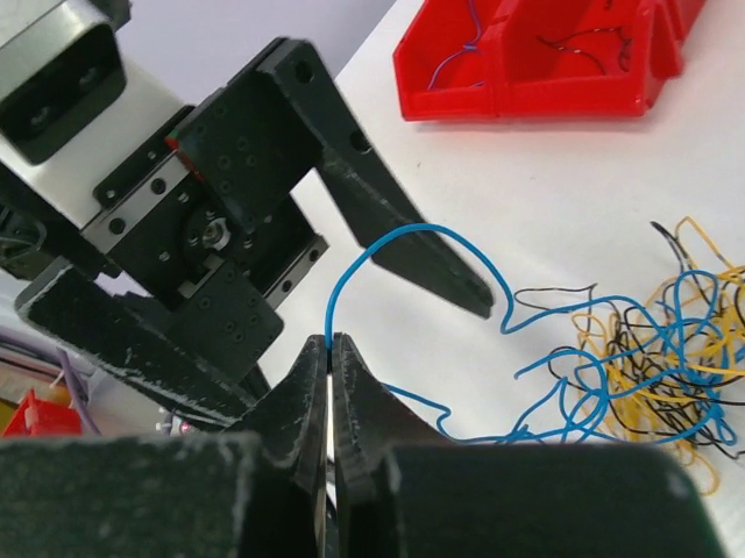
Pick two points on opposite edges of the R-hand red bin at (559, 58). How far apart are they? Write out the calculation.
Real size ~ 24.5 cm
Edges: (394, 60), (682, 60)
Apparent size = 682 - 394 = 288 px
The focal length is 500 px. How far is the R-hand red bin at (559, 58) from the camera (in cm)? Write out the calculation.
Distance = focal length * real size / apparent size = 500 * 24.5 / 288 = 42.5 cm
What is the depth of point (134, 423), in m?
0.674
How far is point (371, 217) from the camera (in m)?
0.204
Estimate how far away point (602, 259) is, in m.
0.343
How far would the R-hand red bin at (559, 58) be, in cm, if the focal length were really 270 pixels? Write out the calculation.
Distance = focal length * real size / apparent size = 270 * 24.5 / 288 = 23.0 cm
